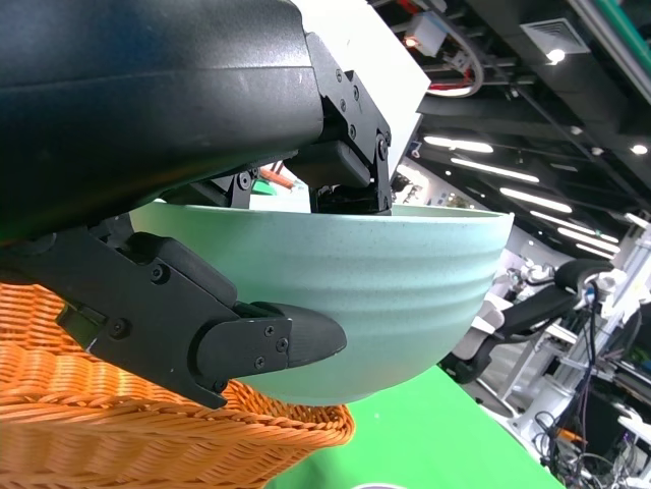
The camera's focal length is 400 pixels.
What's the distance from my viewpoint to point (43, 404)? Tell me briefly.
Looks like 18cm.
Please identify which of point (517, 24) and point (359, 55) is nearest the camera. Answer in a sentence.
The nearer one is point (359, 55).
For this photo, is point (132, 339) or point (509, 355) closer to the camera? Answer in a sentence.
Point (132, 339) is nearer.
